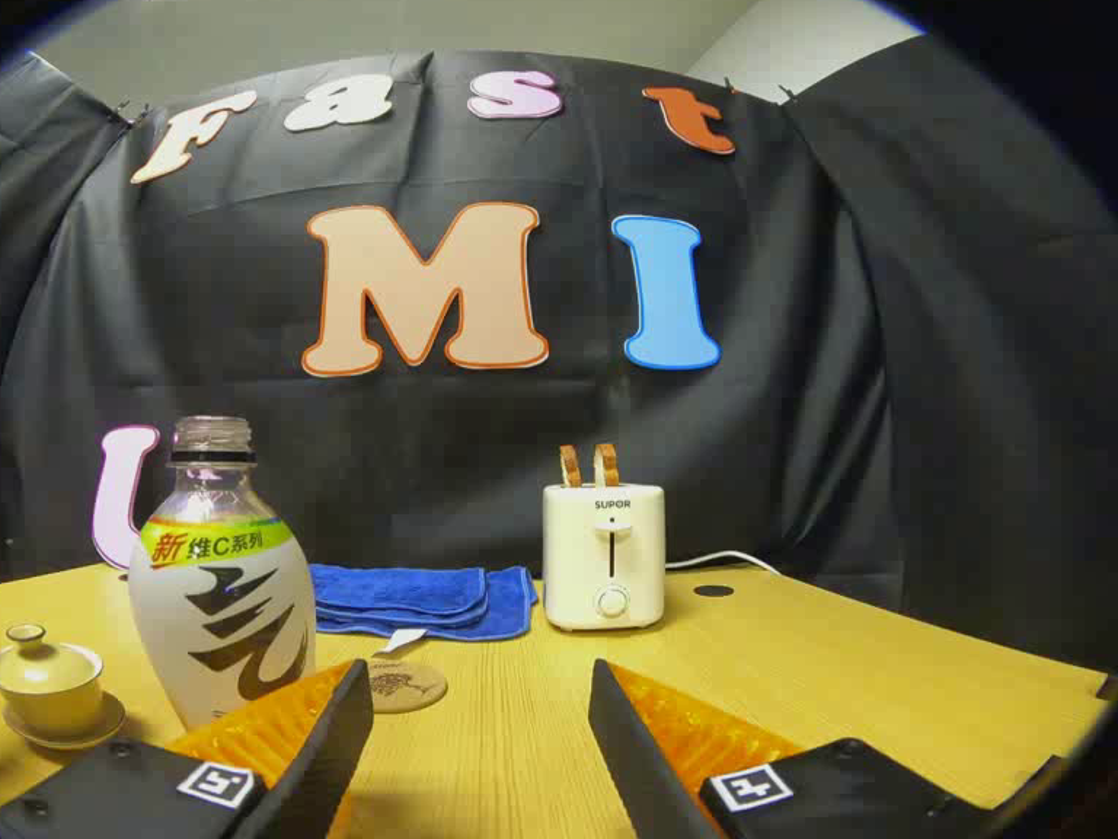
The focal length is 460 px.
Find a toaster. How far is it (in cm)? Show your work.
Position in the image: (604, 554)
Edges: (543, 555), (664, 555)
Apparent size = 664 - 543 = 121 px
True size ~ 11.6 cm
Depth = focal length * true size / apparent size = 460 * 11.6 / 121 = 44.1 cm
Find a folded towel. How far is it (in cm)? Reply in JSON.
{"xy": [419, 600], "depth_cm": 48.5}
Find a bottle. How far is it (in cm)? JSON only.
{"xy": [223, 589], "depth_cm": 12.0}
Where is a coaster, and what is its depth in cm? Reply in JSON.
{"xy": [408, 683], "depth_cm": 31.7}
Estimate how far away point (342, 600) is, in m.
0.478
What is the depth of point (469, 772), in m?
0.207
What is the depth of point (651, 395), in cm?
62.9
